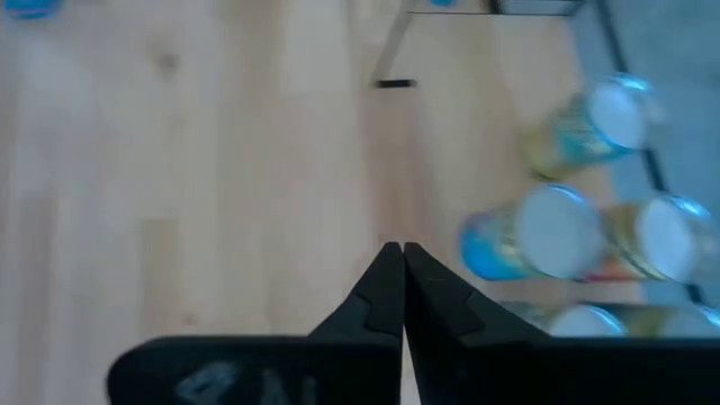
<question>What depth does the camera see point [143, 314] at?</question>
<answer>418 mm</answer>
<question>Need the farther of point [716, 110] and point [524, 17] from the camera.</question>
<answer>Point [716, 110]</answer>
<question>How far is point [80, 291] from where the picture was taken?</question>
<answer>412 mm</answer>
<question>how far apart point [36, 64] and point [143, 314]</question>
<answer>352 mm</answer>
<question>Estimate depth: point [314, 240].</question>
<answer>470 mm</answer>
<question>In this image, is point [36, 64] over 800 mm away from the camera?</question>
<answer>No</answer>
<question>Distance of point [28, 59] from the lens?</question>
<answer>464 mm</answer>
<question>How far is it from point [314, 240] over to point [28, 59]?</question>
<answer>436 mm</answer>
